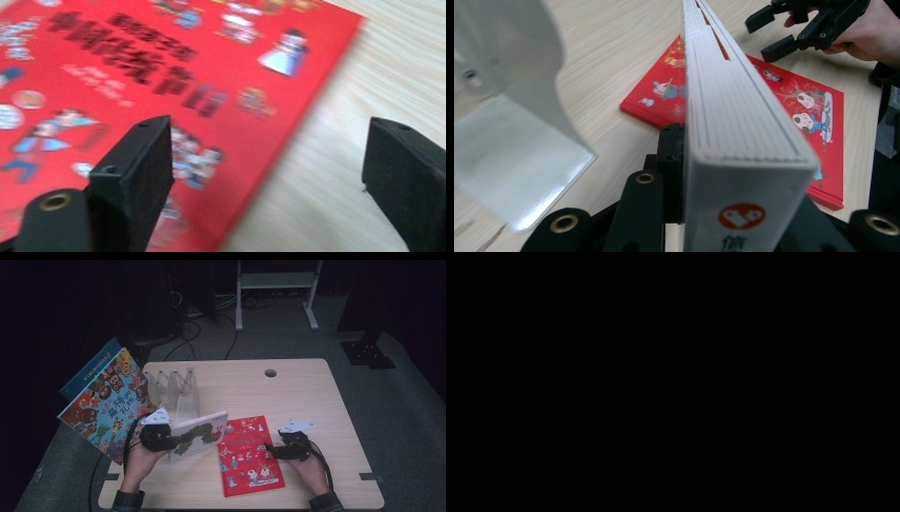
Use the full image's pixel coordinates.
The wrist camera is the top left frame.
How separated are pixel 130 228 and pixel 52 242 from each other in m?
0.015

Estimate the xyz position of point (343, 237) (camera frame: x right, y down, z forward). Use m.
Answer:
(0.046, 0.043, 0.119)

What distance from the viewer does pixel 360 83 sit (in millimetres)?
153

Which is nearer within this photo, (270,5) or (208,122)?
(208,122)

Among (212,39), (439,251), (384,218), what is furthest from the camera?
(212,39)

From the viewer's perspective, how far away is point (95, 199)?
0.062 metres

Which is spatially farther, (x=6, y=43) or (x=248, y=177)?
(x=6, y=43)

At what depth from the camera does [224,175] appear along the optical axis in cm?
12.3

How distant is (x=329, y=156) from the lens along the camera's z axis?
0.135 metres

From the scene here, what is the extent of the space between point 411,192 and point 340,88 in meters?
0.087

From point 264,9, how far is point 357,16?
1.96 inches

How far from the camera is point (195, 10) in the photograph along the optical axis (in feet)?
0.553

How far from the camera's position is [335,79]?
0.508ft

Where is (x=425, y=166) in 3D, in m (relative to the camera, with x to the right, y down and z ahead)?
(0.045, 0.009, 0.068)

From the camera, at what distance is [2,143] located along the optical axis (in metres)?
0.134

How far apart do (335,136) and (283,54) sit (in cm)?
4.7

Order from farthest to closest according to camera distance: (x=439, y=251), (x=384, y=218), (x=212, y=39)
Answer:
(x=212, y=39) → (x=384, y=218) → (x=439, y=251)

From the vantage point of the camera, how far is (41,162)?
0.129 m

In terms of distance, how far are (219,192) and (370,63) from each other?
0.345 ft

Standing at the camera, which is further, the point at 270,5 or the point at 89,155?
the point at 270,5

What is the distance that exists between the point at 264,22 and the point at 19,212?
0.450ft

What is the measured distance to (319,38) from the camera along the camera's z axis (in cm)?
15.4

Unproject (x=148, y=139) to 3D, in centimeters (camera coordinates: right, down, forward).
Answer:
(-1.8, 0.3, 7.6)
